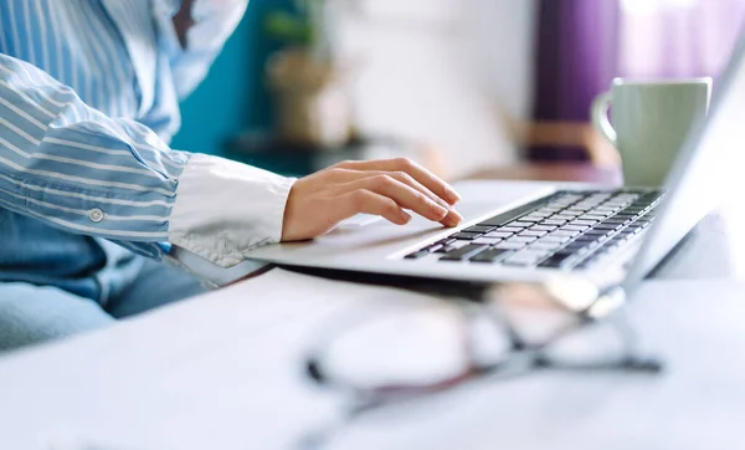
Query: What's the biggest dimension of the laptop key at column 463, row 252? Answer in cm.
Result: around 3.6 cm
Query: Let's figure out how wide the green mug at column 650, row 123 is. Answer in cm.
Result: It measures about 9.6 cm.
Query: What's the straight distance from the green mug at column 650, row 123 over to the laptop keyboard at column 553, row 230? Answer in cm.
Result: The distance is about 35.2 cm.
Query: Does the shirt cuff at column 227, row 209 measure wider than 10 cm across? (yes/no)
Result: no
